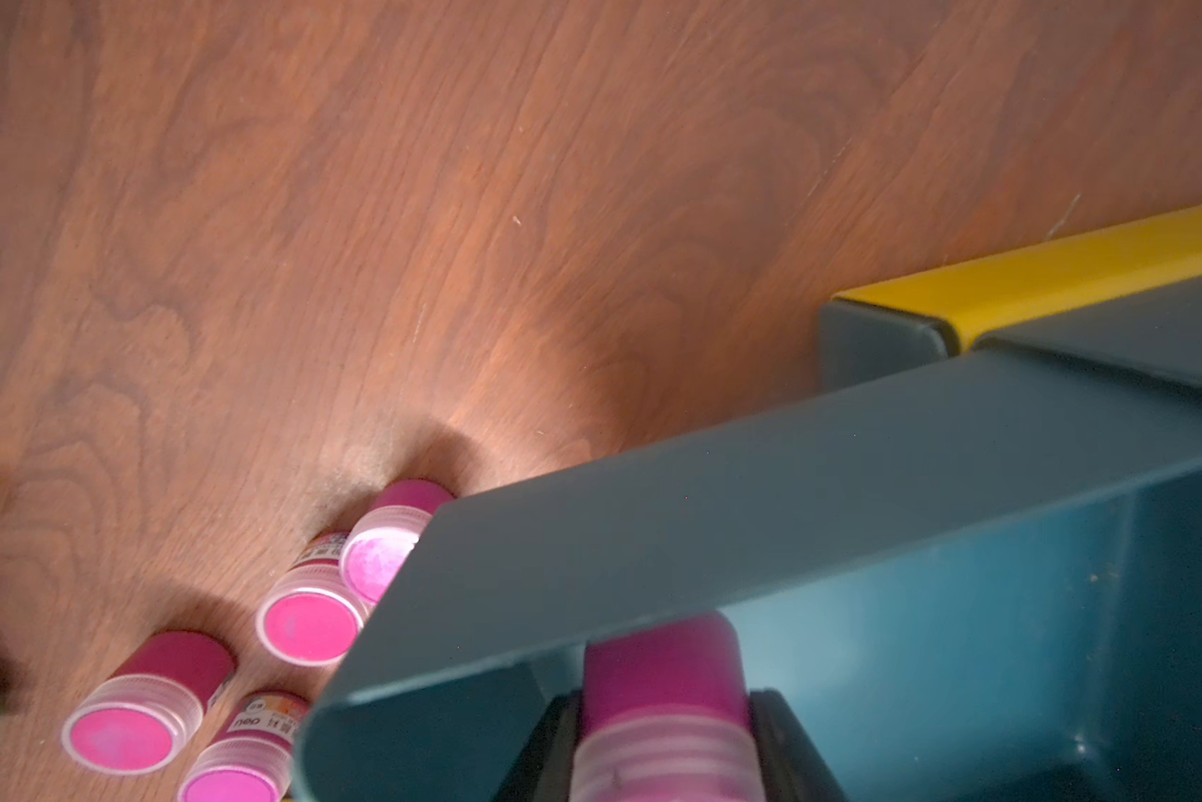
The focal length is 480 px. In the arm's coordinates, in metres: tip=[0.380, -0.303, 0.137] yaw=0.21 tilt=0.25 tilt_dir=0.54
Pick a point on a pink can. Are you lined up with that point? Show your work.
Pink can: at (139, 718)
Where the gripper would land: (604, 454)
Error right in the picture ~ -0.172 m
Error up in the picture ~ -0.068 m
Picture right, in the arm's axes = (cos(yaw), sin(yaw)) = (cos(0.21), sin(0.21)) = (0.978, 0.208)
Picture up, in the arm's axes = (-sin(yaw), cos(yaw)) = (-0.208, 0.978)
Move = error right * picture right + error up * picture up = -0.172 * (0.978, 0.208) + (-0.068) * (-0.208, 0.978) = (-0.154, -0.102) m
New position = tip + move = (0.380, -0.303) + (-0.154, -0.102) = (0.226, -0.405) m
Distance to move = sqrt((-0.154)**2 + (-0.102)**2) = 0.185 m
Lined up (within 0.02 m)? 0.185 >= 0.02, so no
